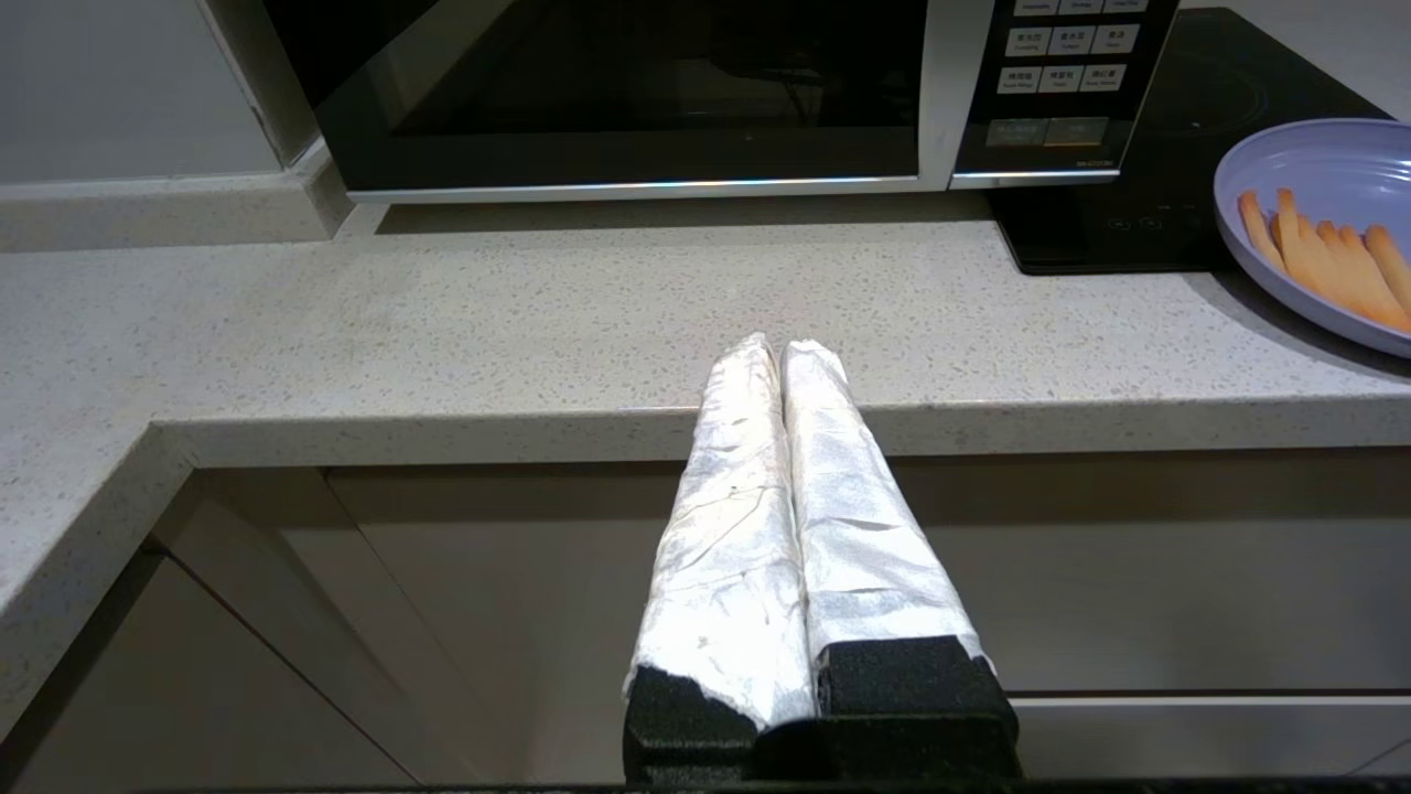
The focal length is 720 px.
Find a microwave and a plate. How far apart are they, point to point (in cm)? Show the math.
Microwave: pixel (492, 100), depth ~ 43.1 cm
Plate: pixel (1339, 158), depth ~ 43.5 cm
Gap in the image plane ~ 51.6 cm
Depth gap = 43.5 - 43.1 = 0.4 cm
Distance = sqrt(gap in the image plane**2 + depth gap**2) = sqrt(51.6**2 + 0.4**2) = 51.6 cm
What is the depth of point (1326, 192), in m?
0.426
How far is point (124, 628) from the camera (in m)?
0.407
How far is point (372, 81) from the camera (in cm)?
42.6
